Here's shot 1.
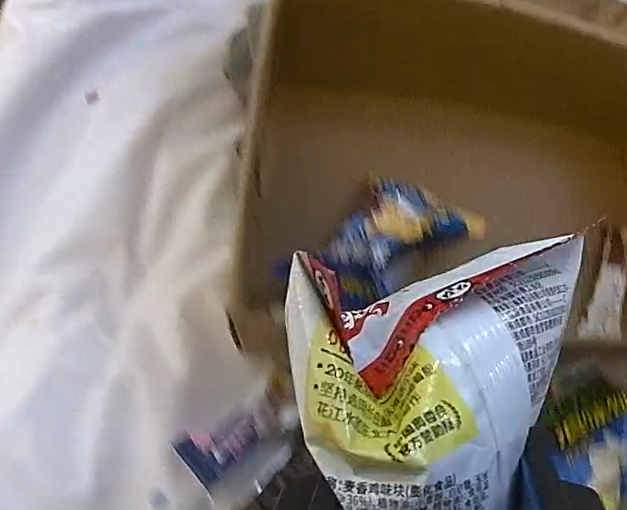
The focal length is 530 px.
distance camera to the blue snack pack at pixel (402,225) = 26 cm
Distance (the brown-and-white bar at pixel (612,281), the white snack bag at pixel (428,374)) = 27 cm
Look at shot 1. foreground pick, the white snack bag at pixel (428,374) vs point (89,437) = the white snack bag at pixel (428,374)
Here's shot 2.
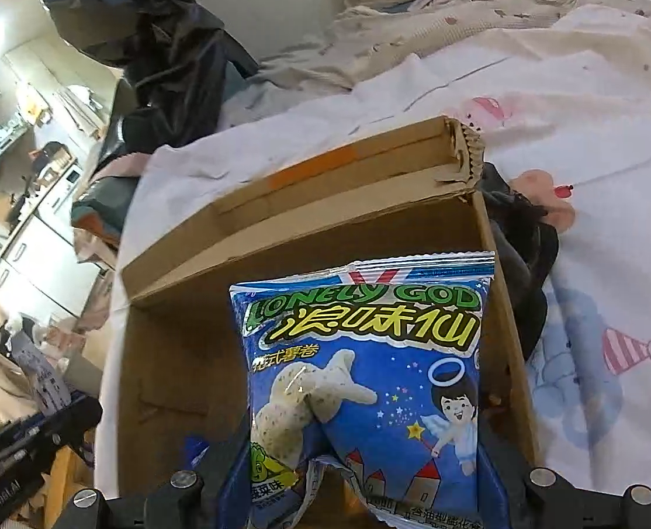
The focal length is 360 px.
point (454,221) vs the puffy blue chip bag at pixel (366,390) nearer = the puffy blue chip bag at pixel (366,390)
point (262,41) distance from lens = 129 cm
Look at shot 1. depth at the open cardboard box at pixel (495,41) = 27 cm
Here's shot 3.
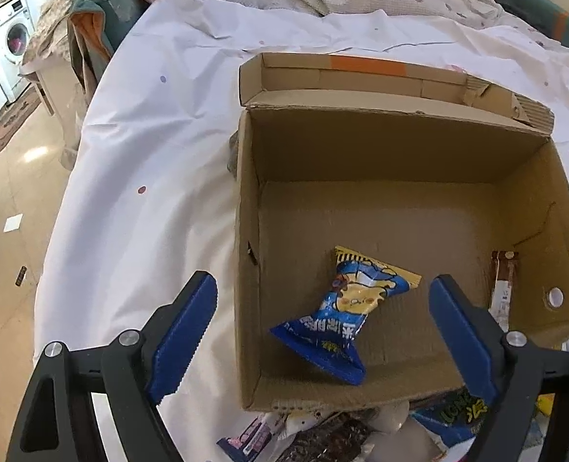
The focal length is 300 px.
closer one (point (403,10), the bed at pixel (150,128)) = the bed at pixel (150,128)
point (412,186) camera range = 27 cm
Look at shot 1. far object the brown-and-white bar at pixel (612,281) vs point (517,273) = the brown-and-white bar at pixel (612,281)
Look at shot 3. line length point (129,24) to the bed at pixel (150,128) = 19 cm
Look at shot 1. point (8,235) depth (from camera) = 30 cm
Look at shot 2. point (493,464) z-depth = 7 cm
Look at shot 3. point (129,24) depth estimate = 32 cm
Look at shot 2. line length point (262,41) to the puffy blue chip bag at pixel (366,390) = 158 cm
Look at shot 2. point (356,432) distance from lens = 8 cm
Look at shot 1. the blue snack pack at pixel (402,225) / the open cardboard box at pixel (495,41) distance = 13 cm
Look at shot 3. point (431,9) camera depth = 57 cm
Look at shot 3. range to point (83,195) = 27 cm
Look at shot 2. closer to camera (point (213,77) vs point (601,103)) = point (601,103)
